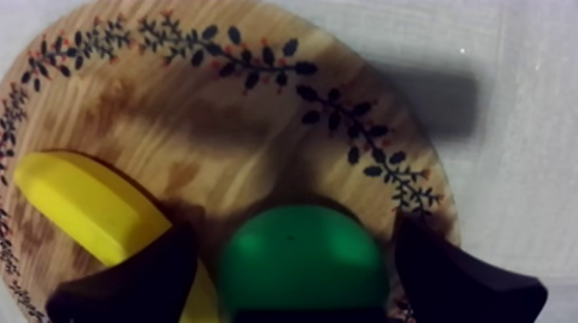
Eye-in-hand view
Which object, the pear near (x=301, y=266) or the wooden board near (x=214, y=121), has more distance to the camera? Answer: wooden board
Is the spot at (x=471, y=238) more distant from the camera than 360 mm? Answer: nope
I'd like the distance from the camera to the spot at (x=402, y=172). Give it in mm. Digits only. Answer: 140
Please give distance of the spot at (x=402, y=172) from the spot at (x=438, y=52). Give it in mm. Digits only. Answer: 57
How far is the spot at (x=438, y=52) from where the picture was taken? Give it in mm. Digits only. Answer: 134
